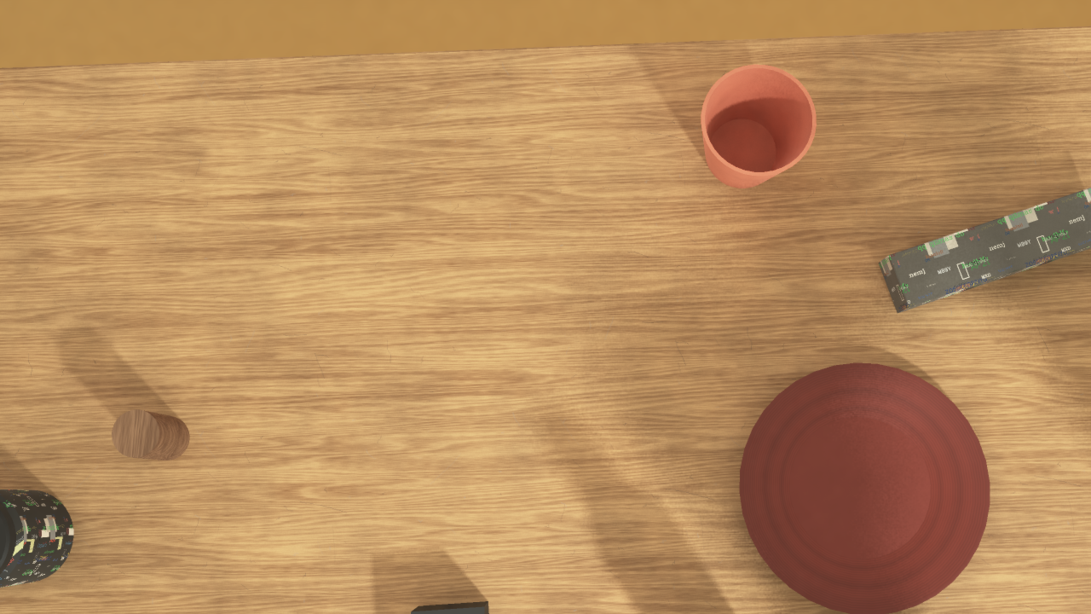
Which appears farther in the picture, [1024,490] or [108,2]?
[108,2]

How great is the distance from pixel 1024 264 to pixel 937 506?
207 mm

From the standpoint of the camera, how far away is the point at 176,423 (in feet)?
3.464

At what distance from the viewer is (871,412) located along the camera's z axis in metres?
1.068

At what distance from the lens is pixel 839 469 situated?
1064 millimetres

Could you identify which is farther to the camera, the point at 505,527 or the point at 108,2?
the point at 108,2

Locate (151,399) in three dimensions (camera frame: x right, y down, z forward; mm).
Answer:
(-328, 77, 1085)

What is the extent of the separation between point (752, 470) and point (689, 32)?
96.4cm

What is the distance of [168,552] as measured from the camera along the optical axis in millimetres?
1066

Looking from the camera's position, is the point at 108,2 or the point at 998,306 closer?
the point at 998,306

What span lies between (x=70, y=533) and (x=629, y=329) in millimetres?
485

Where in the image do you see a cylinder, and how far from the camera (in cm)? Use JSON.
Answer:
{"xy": [150, 436], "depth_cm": 99.9}

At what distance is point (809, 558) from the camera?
41.27 inches

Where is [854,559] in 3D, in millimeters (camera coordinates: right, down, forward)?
(249, 204, 1053)

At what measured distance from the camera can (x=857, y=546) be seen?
1055 mm

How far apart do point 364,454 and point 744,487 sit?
311mm

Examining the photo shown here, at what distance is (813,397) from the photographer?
3.487 ft

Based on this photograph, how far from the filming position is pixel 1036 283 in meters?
1.087
